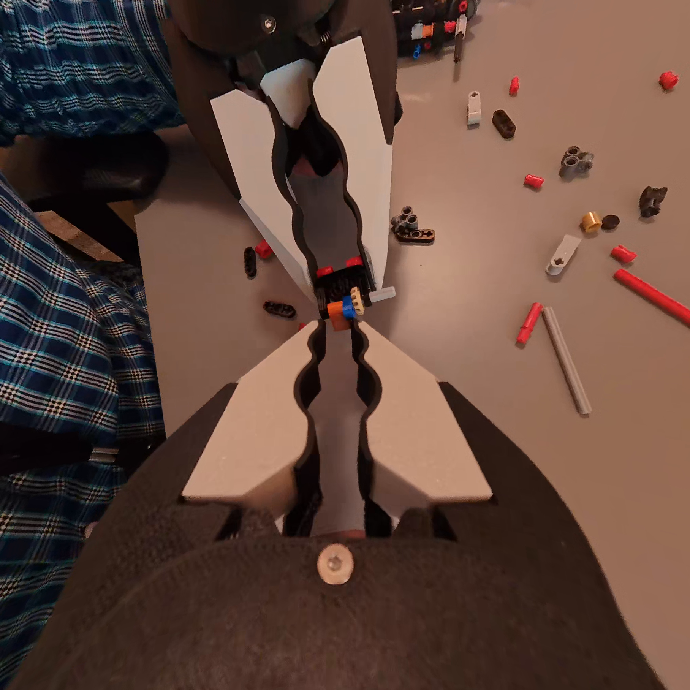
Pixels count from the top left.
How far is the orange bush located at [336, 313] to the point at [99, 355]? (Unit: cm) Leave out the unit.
17
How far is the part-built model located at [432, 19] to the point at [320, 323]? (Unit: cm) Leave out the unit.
28
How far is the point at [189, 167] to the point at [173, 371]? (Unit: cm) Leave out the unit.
20
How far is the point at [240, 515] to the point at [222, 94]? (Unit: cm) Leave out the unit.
16
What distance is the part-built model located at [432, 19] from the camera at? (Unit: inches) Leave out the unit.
10
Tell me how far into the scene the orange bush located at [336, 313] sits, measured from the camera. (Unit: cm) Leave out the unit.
14
